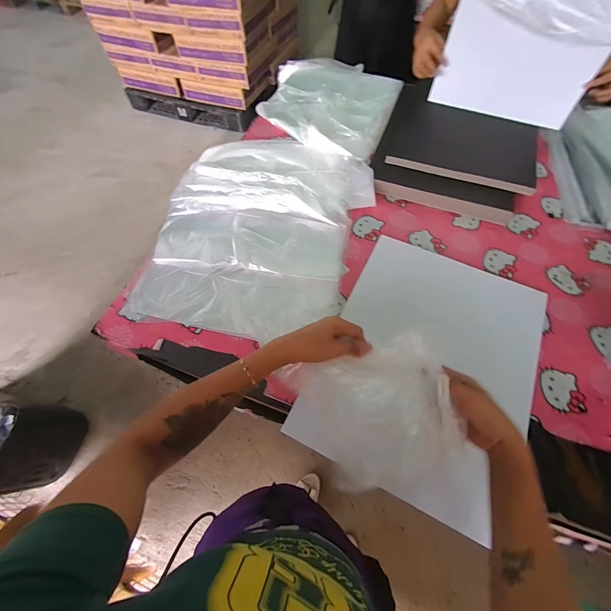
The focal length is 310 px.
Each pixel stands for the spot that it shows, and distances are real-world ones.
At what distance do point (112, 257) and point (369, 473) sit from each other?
6.283ft

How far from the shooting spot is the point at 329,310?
65.7 cm

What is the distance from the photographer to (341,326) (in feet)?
1.47

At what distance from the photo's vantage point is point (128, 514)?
0.29m

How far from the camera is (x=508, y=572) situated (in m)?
0.33

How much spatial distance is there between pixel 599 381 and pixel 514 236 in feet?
1.22

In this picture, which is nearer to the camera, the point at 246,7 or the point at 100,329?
the point at 100,329

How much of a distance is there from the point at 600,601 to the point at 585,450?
3.937 feet

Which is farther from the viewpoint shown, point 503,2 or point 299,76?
point 299,76

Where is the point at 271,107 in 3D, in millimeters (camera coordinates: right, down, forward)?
(-120, -701, 1084)

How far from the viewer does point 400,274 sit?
636 millimetres

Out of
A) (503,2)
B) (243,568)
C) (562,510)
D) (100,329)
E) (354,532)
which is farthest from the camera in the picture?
(354,532)

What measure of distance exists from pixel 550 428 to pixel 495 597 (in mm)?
324

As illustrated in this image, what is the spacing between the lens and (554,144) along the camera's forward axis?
939 mm

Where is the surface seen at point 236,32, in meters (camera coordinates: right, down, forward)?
(-0.494, -1.946, 2.185)

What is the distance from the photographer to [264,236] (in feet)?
2.54

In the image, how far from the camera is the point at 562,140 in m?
0.94

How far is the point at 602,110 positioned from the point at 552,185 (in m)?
0.47

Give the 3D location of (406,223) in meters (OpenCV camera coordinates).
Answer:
(0.260, -0.212, 0.793)

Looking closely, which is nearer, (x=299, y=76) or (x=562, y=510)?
(x=562, y=510)

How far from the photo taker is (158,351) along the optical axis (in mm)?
625

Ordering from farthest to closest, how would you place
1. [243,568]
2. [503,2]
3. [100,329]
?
1. [503,2]
2. [100,329]
3. [243,568]

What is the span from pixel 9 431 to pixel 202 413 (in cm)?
118.0
